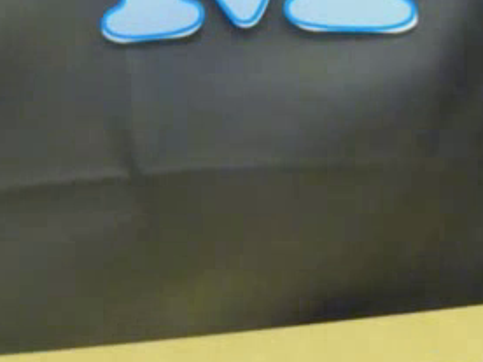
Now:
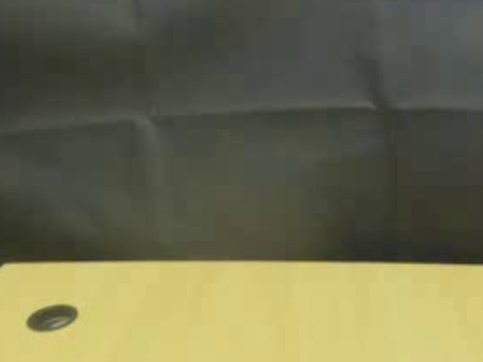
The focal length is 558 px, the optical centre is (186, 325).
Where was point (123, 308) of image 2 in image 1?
out of view
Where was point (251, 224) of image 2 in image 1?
[10, 306]
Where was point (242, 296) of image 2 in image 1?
out of view
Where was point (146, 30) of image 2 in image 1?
out of view
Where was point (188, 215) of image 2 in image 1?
out of view
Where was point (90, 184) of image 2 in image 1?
out of view
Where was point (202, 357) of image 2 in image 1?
out of view
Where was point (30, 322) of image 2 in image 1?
out of view
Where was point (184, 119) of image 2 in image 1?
out of view
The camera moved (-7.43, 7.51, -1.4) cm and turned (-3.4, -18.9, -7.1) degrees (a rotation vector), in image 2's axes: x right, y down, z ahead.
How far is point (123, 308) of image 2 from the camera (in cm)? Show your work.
Same point in image 1: out of view, so can't triangulate
Estimated depth ≈ 60.8 cm
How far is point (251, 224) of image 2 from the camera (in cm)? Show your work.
Same point in image 1: (10, 306)
Lens distortion: too large to triangulate
Estimated depth ≈ 78.0 cm
